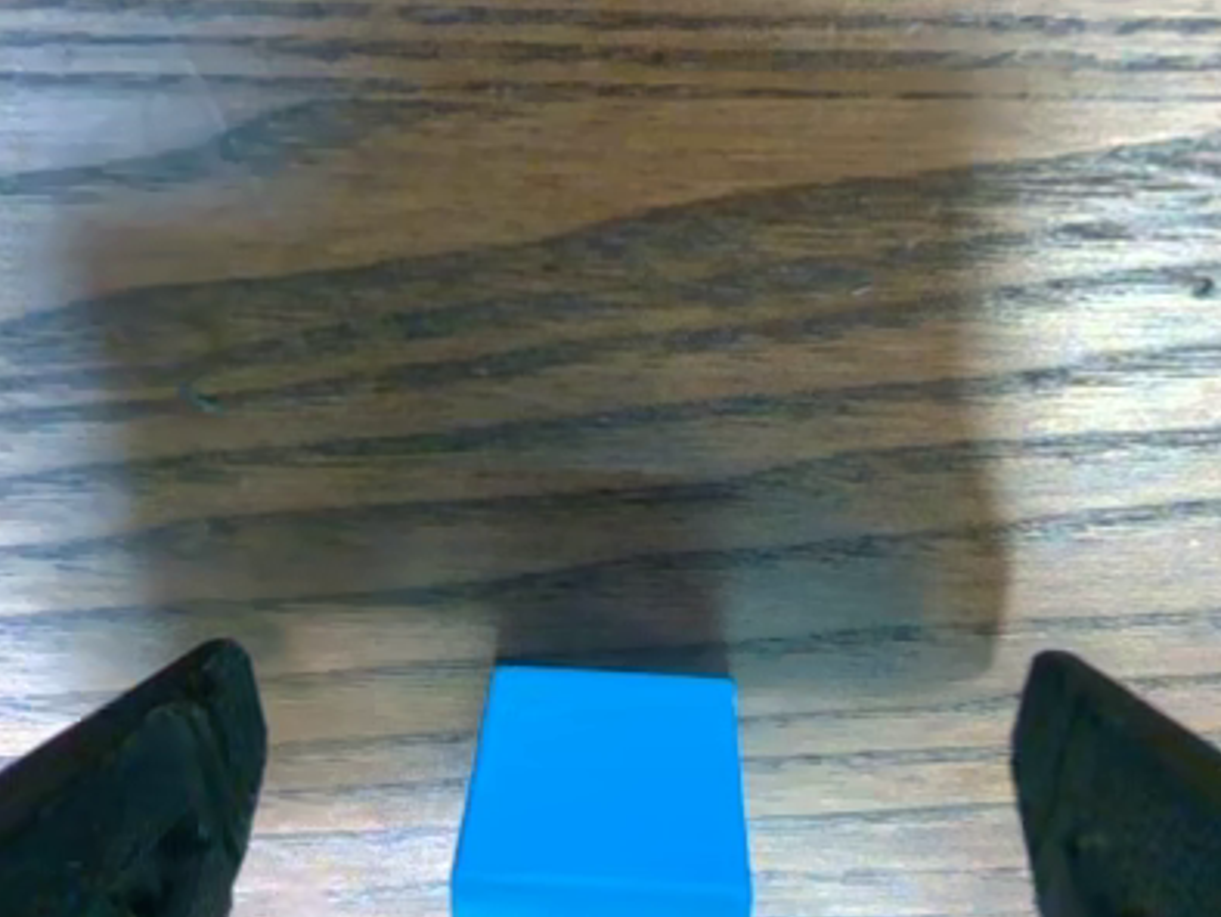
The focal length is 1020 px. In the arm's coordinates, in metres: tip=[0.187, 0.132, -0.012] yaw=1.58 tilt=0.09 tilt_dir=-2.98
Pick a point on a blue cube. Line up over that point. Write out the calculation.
Blue cube: at (602, 819)
Where the gripper would land: (625, 709)
Gap right in the picture ≈ -0.002 m
Gap up in the picture ≈ -0.004 m
Picture right, in the arm's axes = (cos(yaw), sin(yaw)) = (cos(1.58), sin(1.58)) = (-0.009, 1.000)
Picture up, in the arm's axes = (-sin(yaw), cos(yaw)) = (-1.000, -0.009)
Move = gap right × picture right + gap up × picture up = -0.002 × (-0.009, 1.000) + (-0.004) × (-1.000, -0.009) = (0.004, -0.002) m
New position = tip + move = (0.187, 0.132) + (0.004, -0.002) = (0.191, 0.130) m
Length of the move = √(0.004² + (-0.002)²) = 0.004 m
Lined up before moving (within 0.02 m)? 0.004 < 0.02, so yes
